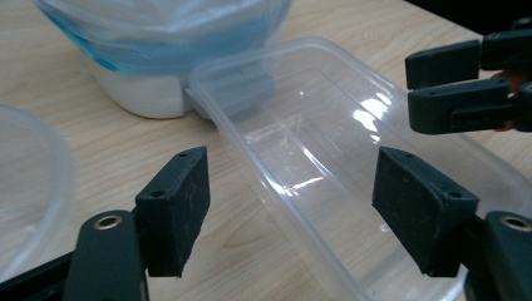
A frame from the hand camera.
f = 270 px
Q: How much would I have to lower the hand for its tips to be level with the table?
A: about 73 millimetres
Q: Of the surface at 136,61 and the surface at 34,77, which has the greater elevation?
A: the surface at 136,61
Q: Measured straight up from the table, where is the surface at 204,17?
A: about 88 millimetres
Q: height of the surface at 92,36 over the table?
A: about 73 millimetres
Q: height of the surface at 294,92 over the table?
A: about 0 millimetres
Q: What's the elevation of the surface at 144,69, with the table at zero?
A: about 53 millimetres
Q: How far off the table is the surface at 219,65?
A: about 49 millimetres
